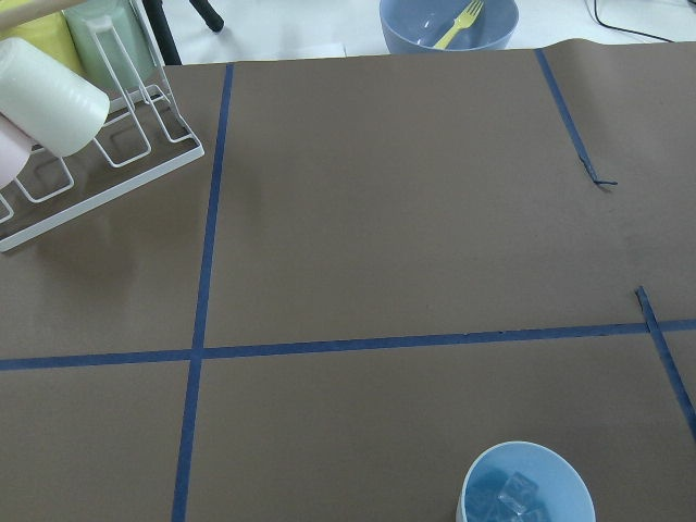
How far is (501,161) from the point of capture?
1.806 feet

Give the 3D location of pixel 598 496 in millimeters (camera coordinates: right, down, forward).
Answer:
(185, 173, 374)

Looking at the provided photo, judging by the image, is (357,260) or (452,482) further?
(357,260)

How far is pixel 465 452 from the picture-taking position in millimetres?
391

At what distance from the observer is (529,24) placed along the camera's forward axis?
84.4 centimetres

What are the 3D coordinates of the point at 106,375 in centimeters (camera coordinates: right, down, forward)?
(-20.6, 9.5, 42.9)

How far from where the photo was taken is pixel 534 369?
0.43 meters

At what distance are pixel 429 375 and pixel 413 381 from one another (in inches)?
0.55

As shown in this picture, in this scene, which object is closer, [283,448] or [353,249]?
[283,448]

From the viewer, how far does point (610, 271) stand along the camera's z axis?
476 millimetres

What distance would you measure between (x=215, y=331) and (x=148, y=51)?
0.964ft

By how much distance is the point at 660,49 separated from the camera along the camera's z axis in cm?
64.7

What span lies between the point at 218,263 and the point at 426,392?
228 mm

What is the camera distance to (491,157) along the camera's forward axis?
554 mm

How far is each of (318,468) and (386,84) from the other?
0.45m

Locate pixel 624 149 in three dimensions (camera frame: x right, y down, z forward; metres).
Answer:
(0.304, -0.126, 0.556)

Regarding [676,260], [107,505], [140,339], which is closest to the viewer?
[107,505]

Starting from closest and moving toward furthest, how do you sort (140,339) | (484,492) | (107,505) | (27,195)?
(484,492) < (107,505) < (140,339) < (27,195)

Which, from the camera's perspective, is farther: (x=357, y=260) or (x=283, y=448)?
(x=357, y=260)

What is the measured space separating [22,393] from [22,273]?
12.3 cm

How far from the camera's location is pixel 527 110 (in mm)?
592

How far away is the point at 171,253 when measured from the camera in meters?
0.49

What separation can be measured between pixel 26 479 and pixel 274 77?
1.607 feet
